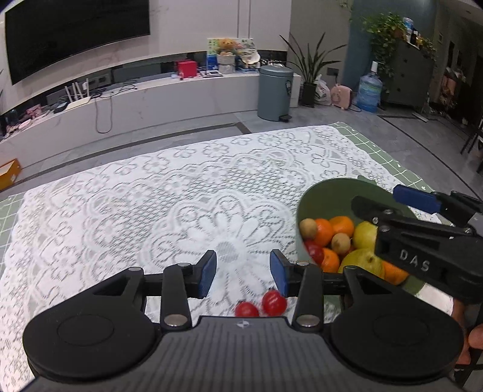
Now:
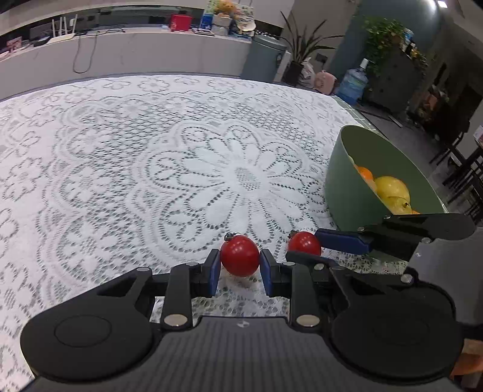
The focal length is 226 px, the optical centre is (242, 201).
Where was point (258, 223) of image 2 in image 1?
[233, 291]
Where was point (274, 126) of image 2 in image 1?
[262, 186]
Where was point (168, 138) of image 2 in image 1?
[167, 222]
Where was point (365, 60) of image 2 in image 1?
[375, 63]
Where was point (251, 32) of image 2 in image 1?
[257, 64]
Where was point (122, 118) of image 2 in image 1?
[131, 206]
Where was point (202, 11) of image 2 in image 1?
[205, 52]
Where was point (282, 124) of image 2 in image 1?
[270, 181]
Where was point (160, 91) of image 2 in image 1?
[161, 171]
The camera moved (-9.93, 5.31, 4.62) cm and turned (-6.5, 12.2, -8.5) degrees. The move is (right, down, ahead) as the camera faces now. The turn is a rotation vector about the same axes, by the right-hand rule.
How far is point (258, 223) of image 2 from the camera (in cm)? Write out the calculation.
Match in image 1: (233, 291)
Lens distortion: too large to triangulate
Depth ~ 22.5 cm
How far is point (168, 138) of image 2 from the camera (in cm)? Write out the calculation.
Match in image 1: (167, 222)
Lens distortion: small
Without the rotation = (167, 222) rotated by (6.5, -12.2, 8.5) degrees = (108, 181)
Disparity in x = 108 - 168 = -60 px
Pixels from centre = 108 - 242 = -134 px
Depth = (focal length * move right - pixels from centre * move ahead) / disparity = (226 * (-9.93) - (-134) * 4.62) / (-60) = (-2244.18 - (-619.08)) / (-60) = -1625.1 / (-60) = 27.1 cm
